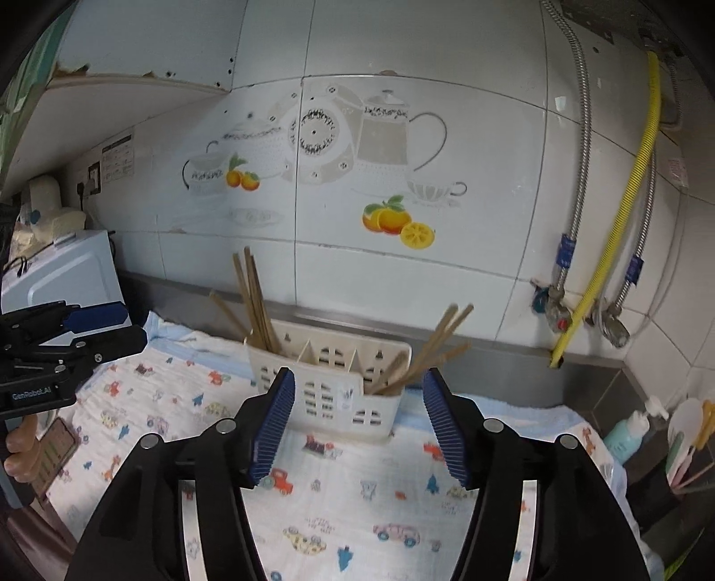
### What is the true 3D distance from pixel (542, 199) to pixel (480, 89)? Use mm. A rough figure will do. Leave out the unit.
167

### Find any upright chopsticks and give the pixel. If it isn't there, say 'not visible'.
(255, 300)

